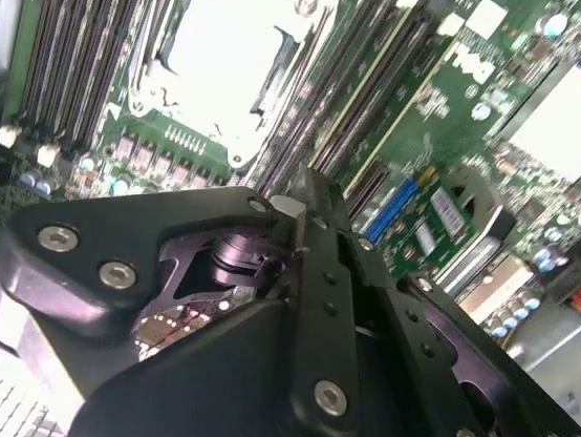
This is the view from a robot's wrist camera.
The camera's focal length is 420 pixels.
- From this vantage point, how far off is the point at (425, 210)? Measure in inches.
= 7.7
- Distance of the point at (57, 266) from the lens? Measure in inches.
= 2.6
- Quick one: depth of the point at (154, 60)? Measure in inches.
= 7.5
